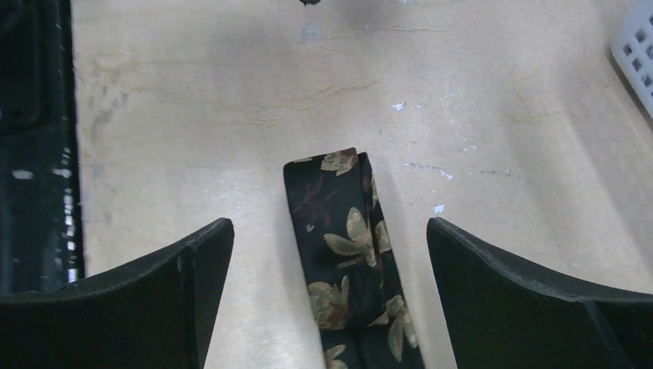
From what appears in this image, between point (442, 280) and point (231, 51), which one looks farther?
point (231, 51)

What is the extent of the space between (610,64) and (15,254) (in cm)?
40.7

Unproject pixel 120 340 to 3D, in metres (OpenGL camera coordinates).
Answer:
(-0.045, -0.032, -0.071)

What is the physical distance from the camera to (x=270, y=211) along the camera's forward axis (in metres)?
0.213

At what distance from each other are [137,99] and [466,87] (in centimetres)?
23.0

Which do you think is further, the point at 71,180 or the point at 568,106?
the point at 71,180

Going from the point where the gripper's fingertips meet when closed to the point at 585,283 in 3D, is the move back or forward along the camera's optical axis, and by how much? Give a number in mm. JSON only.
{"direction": "back", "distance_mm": 74}

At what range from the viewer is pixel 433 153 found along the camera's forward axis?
209 mm

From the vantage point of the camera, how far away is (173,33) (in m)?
0.249

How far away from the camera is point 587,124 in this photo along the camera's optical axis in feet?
0.668

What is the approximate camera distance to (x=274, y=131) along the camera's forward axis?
22.4 cm

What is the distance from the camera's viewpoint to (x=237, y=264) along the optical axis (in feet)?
0.681

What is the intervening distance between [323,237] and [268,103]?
0.383 ft

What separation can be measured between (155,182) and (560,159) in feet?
0.852

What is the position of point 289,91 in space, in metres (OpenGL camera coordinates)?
(-0.030, 0.068, -0.229)

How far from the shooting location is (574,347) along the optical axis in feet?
0.197

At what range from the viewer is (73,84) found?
0.822 ft

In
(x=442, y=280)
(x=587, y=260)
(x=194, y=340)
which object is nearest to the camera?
(x=194, y=340)

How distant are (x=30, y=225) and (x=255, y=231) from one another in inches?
6.16

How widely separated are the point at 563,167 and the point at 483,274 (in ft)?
0.484

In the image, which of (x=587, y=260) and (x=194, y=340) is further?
(x=587, y=260)

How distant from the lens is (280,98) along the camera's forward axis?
0.228 m

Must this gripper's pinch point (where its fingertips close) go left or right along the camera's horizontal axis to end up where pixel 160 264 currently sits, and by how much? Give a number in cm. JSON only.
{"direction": "left", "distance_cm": 4.6}

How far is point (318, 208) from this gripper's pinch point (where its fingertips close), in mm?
12

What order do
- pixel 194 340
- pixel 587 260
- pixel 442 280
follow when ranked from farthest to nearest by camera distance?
pixel 587 260
pixel 442 280
pixel 194 340

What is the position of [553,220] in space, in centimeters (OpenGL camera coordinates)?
(12.9, -1.8, -19.4)

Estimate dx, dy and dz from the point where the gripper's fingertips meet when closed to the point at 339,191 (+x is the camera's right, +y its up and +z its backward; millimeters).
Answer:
(5, 14, -10)
